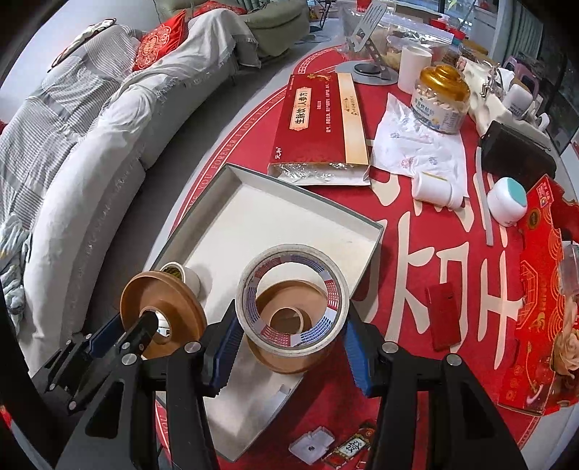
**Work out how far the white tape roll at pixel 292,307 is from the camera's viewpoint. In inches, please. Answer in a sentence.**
In this image, the depth of the white tape roll at pixel 292,307 is roughly 7.0 in.

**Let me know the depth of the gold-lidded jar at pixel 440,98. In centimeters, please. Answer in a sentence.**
In this image, the depth of the gold-lidded jar at pixel 440,98 is roughly 22.2 cm.

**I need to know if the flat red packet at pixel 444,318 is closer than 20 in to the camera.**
Yes.

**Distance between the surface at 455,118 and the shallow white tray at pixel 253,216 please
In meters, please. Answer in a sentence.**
Measured in 3D, the distance from the surface at 455,118 to the shallow white tray at pixel 253,216 is 0.349 m.

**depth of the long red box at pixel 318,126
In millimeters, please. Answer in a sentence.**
The long red box at pixel 318,126 is at a depth of 278 mm.

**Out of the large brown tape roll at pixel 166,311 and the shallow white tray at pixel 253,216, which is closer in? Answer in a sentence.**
Comparing the large brown tape roll at pixel 166,311 and the shallow white tray at pixel 253,216, the smaller distance from the camera belongs to the large brown tape roll.

